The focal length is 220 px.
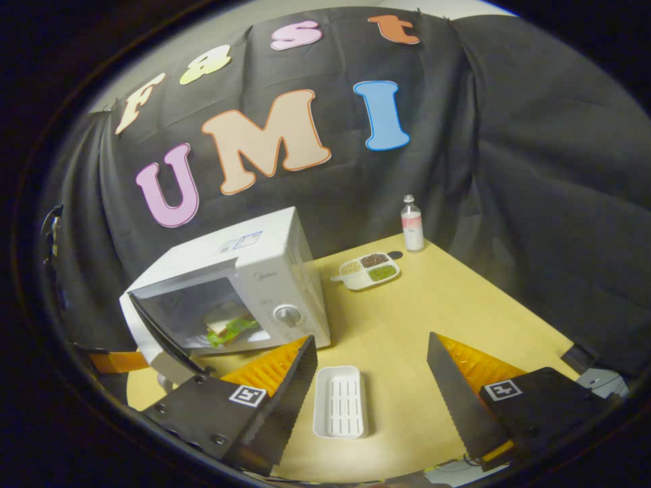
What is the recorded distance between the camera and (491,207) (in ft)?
2.120

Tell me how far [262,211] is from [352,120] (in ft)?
1.410

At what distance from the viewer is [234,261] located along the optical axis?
0.312 meters

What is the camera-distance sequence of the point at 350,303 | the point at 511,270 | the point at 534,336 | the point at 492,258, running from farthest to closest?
the point at 492,258, the point at 511,270, the point at 350,303, the point at 534,336

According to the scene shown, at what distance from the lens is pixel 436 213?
724 millimetres

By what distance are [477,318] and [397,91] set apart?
0.777m

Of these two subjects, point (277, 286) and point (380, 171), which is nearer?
point (277, 286)

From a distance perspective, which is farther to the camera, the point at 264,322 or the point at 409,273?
the point at 409,273

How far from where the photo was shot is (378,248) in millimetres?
697

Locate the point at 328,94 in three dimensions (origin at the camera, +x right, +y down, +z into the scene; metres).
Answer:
(-0.022, -0.524, 0.524)

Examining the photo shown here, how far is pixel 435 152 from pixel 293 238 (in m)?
0.591

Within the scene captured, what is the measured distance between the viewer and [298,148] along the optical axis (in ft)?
1.966

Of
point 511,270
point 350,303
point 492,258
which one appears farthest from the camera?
point 492,258

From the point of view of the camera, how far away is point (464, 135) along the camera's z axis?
1.916ft

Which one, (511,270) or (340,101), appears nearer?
(340,101)

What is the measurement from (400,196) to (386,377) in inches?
24.31

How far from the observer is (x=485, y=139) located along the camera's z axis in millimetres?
547

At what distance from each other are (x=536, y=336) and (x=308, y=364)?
1.266ft

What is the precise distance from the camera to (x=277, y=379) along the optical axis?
86mm

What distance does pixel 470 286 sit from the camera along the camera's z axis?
0.395 metres

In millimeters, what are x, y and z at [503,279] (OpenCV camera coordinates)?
(731, 168, 672)

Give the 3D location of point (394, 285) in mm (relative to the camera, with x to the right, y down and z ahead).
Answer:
(163, 114, 494)

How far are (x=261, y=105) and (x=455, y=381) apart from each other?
0.768 m
